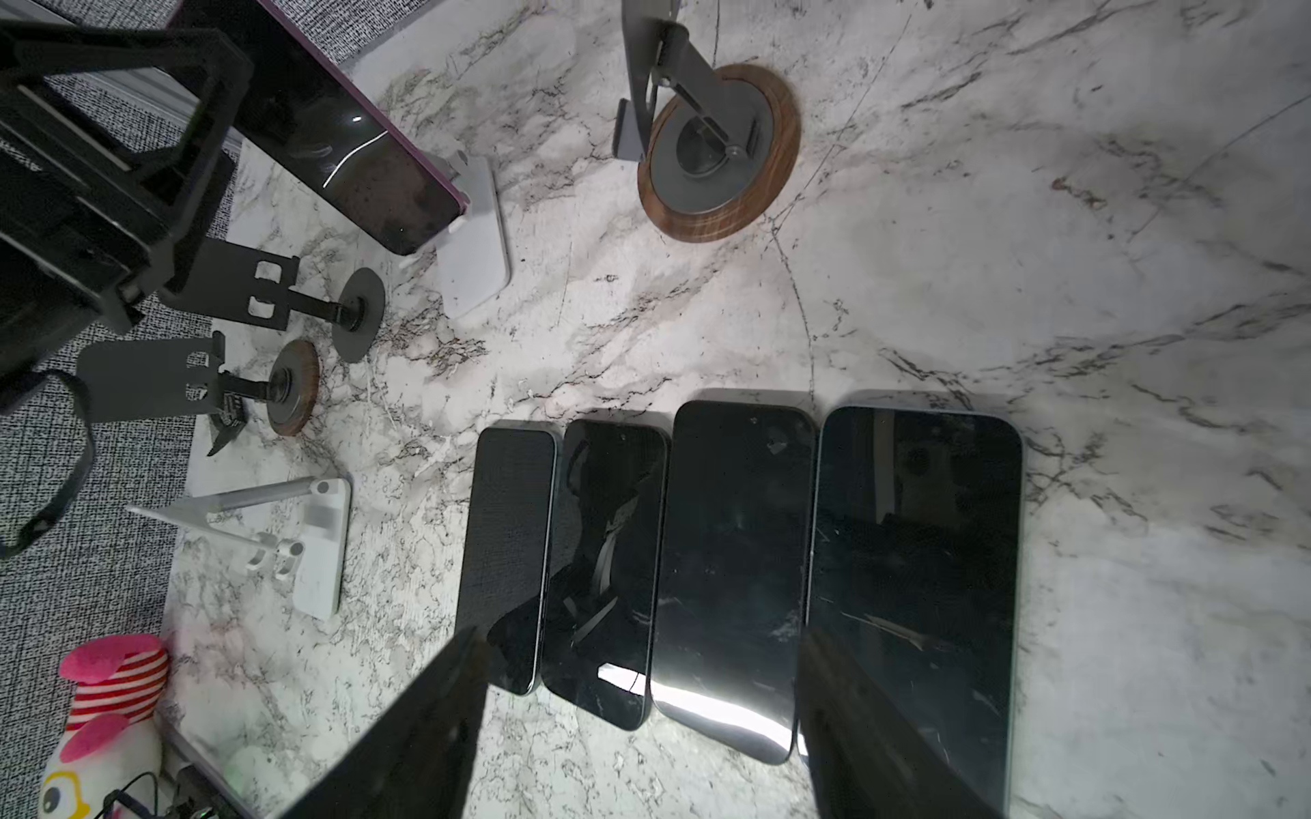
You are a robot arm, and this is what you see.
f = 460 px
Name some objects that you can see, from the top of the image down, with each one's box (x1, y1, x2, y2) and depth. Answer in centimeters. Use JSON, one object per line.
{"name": "black smartphone", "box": [168, 0, 468, 255], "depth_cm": 25.6}
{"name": "white phone stand", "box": [429, 152, 510, 319], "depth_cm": 34.7}
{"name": "black smartphone", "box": [650, 401, 816, 764], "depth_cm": 21.7}
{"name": "black smartphone", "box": [809, 407, 1024, 814], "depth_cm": 18.0}
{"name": "black smartphone", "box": [541, 420, 668, 731], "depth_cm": 25.6}
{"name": "black smartphone", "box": [455, 427, 556, 695], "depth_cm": 28.8}
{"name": "white phone stand", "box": [126, 478, 352, 620], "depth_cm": 40.2}
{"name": "pink plush toy", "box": [38, 635, 169, 819], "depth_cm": 47.9}

